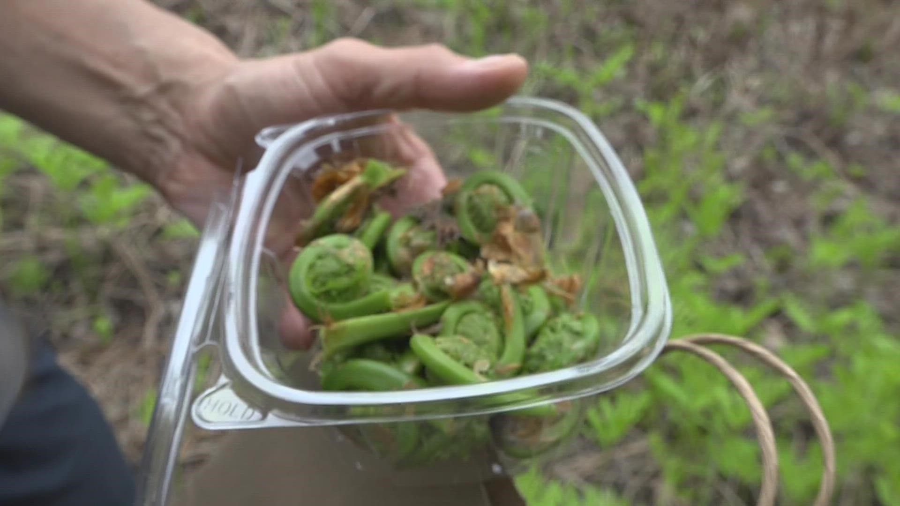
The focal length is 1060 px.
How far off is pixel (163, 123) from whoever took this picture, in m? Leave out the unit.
0.403
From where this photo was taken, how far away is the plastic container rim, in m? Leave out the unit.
0.306
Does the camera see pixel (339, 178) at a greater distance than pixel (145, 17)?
no
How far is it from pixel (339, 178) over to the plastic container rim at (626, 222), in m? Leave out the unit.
0.095
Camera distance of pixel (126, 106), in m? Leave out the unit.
0.401
